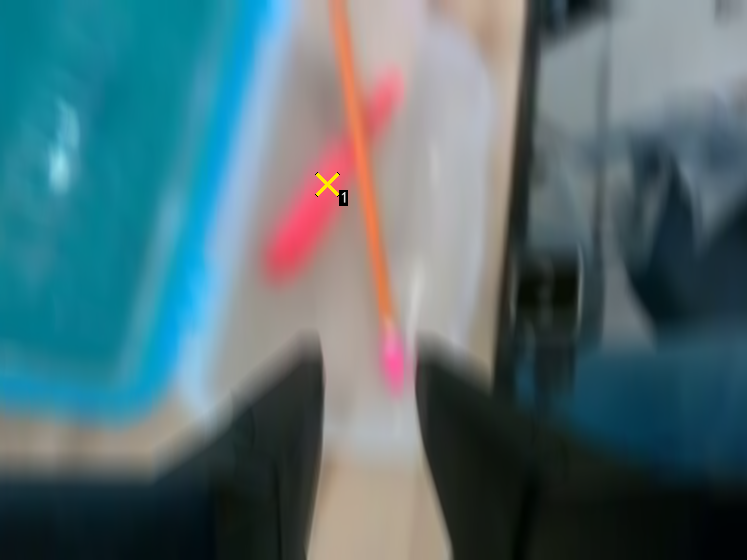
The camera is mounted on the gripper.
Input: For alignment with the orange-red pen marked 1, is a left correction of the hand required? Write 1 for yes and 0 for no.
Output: 1
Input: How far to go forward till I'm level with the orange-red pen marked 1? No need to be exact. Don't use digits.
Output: seven inches
